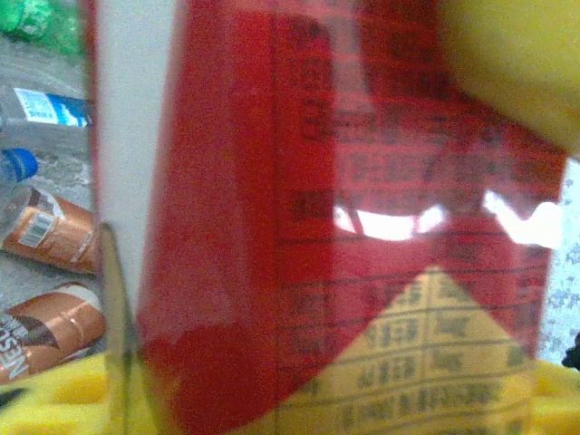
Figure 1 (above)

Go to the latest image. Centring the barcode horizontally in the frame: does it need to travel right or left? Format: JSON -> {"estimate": "right"}
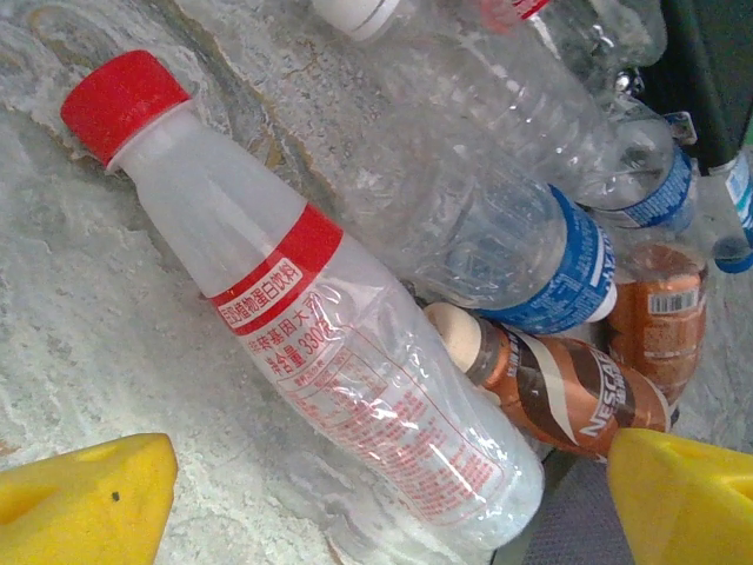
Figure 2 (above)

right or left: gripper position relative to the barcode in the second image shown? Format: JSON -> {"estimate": "left"}
